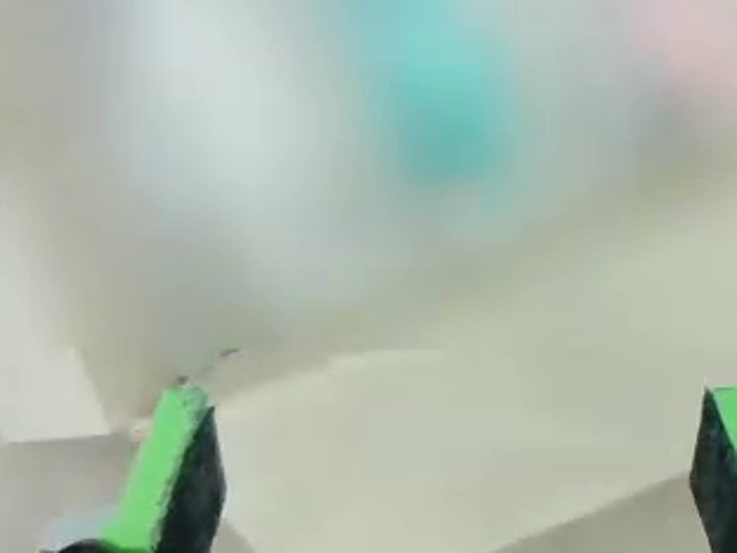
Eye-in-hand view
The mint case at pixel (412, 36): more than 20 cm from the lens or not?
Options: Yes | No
Yes
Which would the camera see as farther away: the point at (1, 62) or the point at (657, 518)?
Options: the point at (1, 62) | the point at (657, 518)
the point at (657, 518)
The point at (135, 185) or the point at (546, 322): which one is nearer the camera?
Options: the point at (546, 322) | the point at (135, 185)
the point at (546, 322)
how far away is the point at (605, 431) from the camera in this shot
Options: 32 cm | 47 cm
32 cm
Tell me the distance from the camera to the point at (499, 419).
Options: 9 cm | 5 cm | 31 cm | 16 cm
31 cm
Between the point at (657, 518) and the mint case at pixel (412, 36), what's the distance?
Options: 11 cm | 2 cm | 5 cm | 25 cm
25 cm
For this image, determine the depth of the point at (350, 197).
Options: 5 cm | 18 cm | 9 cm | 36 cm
36 cm
